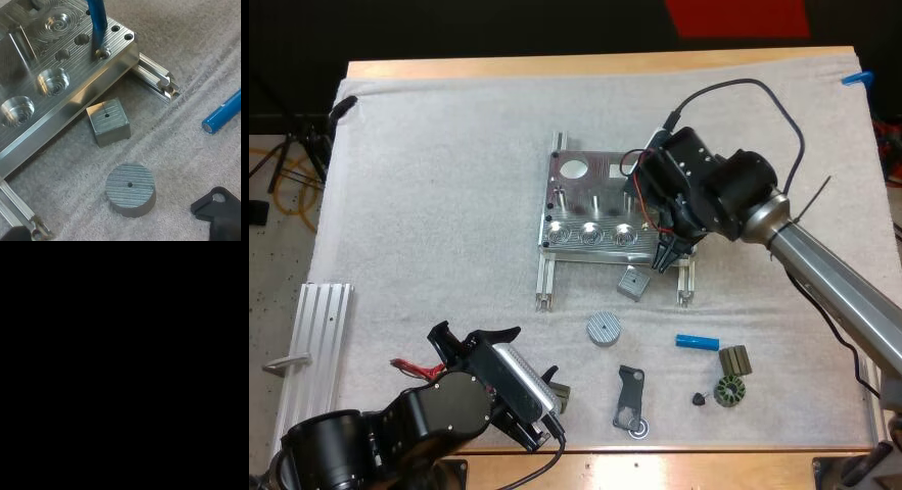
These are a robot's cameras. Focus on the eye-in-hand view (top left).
Q: the depth at point (x=115, y=55) in inches?
A: The camera sees point (x=115, y=55) at a depth of 17.1 in.
Q: Find the distance between the loose blue cylinder at (x=227, y=109) and the camera. Use inches.
A: Looking through the camera, the loose blue cylinder at (x=227, y=109) is about 16.8 in away.
Q: How far back from the lens is point (x=2, y=61) in inches?
A: Point (x=2, y=61) is at a depth of 17.8 in.
Q: Compute the depth of the fixture at (x=12, y=82) in camera coordinates. Use inches.
A: The fixture at (x=12, y=82) appears at a camera distance of 17.1 in.
Q: Could you check if point (x=216, y=183) is closer to the camera than 9 in?
A: No
Q: Camera distance of point (x=15, y=88) in inches?
A: The z-distance from the camera to point (x=15, y=88) is 16.9 in.
Q: the depth at point (x=91, y=39) in inches?
A: The range from the camera to point (x=91, y=39) is 17.9 in.
